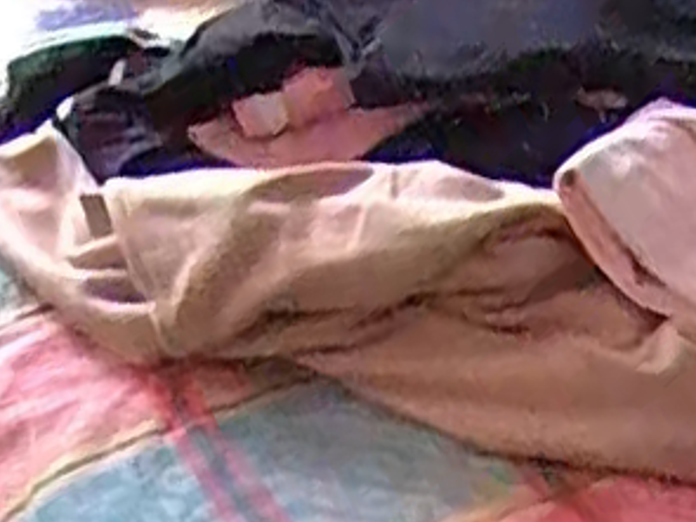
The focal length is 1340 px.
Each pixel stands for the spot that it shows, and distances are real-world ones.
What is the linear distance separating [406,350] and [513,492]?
118 mm

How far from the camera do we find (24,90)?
1176 mm

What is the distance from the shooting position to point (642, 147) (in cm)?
84.4

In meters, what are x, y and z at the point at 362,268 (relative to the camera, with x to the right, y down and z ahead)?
(0.008, 0.004, 0.793)

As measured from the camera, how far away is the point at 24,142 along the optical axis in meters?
1.043

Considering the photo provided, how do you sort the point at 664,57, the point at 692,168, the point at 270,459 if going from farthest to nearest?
the point at 664,57 → the point at 692,168 → the point at 270,459

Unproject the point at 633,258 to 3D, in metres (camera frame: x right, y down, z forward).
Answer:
(0.163, -0.001, 0.772)

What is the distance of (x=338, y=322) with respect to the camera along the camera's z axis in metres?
0.807

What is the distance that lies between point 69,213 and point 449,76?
29.5 cm

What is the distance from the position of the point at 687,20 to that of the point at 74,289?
1.594ft

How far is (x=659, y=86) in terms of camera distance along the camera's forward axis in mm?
980

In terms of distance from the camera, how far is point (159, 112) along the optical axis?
39.37 inches

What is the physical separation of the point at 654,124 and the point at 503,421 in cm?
23.3

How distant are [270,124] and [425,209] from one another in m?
0.237

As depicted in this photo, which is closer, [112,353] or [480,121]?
[112,353]

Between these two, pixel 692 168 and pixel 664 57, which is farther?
pixel 664 57

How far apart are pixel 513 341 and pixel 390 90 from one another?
286mm

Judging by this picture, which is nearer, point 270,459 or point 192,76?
point 270,459

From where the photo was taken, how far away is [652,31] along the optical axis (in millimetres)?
992

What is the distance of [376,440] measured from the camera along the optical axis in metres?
0.774

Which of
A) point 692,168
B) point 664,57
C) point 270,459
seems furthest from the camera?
point 664,57

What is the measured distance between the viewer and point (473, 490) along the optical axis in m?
0.726

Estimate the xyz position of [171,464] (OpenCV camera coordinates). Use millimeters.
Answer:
(-101, 116, 765)
